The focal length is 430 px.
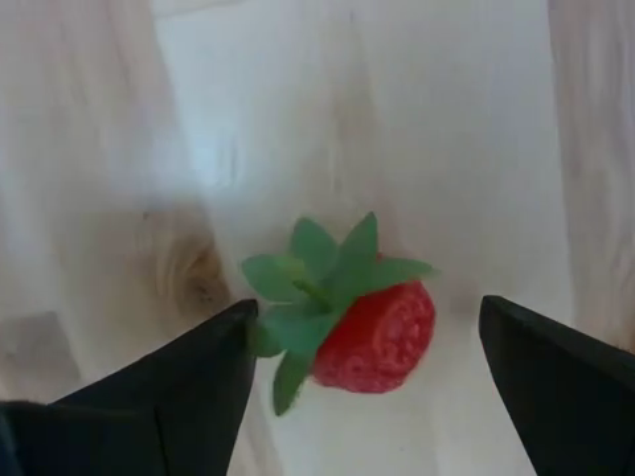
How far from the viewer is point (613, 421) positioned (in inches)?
2.40

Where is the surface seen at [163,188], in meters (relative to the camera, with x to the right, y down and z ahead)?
(-0.037, -0.012, 0.103)

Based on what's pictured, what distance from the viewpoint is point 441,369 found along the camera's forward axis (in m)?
0.115

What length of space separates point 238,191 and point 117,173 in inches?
1.13

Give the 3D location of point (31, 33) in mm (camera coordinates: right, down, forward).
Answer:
(-63, -45, 95)

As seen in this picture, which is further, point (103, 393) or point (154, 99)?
point (154, 99)

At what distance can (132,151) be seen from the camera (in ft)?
0.332

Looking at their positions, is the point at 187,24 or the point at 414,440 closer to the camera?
the point at 187,24

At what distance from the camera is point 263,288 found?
0.108 metres

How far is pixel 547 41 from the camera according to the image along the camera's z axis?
0.098 meters

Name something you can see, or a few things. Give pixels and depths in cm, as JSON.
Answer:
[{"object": "strawberry", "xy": [355, 324], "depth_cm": 10.2}]

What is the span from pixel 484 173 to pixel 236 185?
0.199ft

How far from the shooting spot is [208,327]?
87 mm

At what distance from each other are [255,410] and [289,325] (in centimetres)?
2.8

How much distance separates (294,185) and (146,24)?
48 mm

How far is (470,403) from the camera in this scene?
117 mm

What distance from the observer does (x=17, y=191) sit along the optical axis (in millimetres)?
102

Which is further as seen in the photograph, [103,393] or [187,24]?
[187,24]
